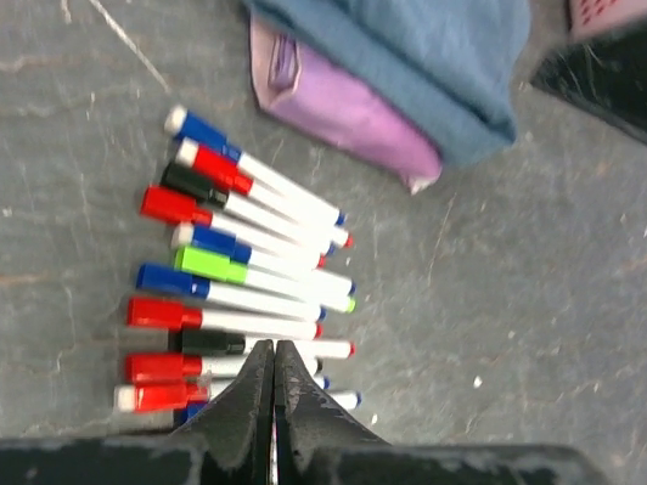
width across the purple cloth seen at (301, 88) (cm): 3.7
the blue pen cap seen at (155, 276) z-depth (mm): 216
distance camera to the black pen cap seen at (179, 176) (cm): 23.1
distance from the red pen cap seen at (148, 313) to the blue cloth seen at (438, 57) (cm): 22.3
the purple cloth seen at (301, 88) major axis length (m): 0.133
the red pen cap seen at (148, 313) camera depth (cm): 21.3
